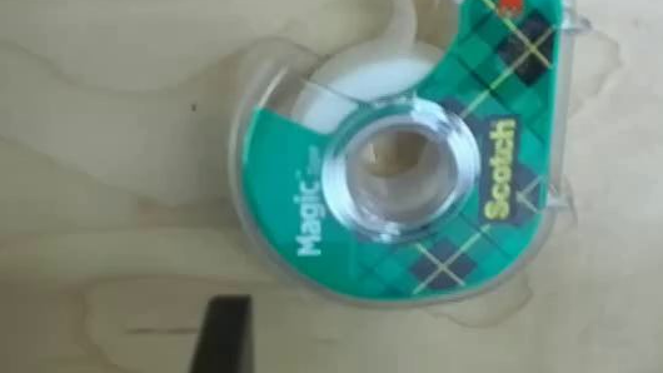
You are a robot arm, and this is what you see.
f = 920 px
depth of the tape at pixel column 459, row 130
8.2 in
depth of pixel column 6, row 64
8.3 in
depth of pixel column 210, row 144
8.7 in
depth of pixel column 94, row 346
9.5 in
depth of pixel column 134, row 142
8.7 in
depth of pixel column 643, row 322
9.7 in
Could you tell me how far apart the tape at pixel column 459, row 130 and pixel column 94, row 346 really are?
4.4 in
